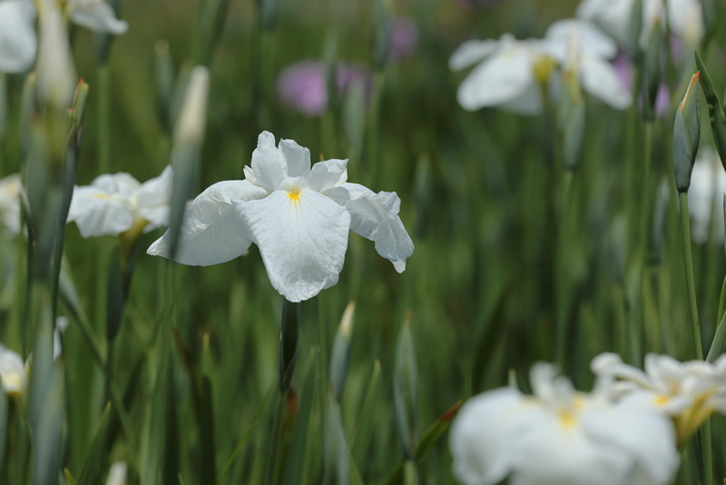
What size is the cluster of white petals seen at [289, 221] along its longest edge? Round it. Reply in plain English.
Somewhere around 0.13 m.
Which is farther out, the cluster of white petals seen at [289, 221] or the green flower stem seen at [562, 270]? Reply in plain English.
The green flower stem is farther.
